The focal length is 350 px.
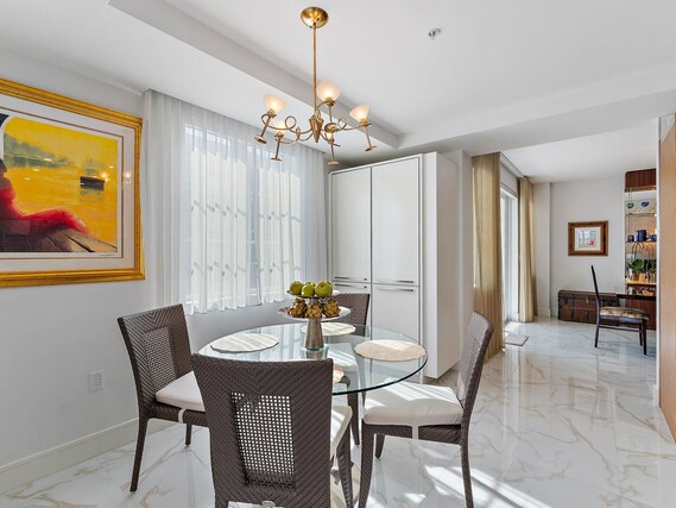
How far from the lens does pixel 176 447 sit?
90.4 inches

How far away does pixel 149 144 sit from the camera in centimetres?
241

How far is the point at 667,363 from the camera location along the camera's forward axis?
2543mm

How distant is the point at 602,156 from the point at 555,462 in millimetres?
4458

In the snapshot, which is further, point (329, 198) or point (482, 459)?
point (329, 198)

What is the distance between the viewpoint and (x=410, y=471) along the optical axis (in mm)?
2046

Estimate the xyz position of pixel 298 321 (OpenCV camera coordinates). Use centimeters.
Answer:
(-34, 59, 303)

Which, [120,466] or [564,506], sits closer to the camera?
[564,506]

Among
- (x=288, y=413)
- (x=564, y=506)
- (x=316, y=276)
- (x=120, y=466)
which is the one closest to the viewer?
(x=288, y=413)

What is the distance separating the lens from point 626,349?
454cm

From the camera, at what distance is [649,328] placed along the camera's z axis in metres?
5.41

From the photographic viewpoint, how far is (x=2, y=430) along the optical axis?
6.17 ft

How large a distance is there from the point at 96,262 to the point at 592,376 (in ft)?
14.8

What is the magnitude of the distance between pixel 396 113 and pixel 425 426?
8.16 feet

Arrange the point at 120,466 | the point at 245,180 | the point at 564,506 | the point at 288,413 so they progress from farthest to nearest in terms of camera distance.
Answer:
1. the point at 245,180
2. the point at 120,466
3. the point at 564,506
4. the point at 288,413

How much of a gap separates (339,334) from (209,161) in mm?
1670

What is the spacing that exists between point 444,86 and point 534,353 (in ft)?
11.4

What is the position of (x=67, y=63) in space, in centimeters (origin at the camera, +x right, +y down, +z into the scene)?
(-156, -109, 203)

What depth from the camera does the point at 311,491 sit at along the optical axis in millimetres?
1163

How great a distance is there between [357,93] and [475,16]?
1.04 metres

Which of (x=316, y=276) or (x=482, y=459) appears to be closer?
(x=482, y=459)

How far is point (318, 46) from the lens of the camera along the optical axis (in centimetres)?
210

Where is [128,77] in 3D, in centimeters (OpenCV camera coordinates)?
(-129, -109, 218)
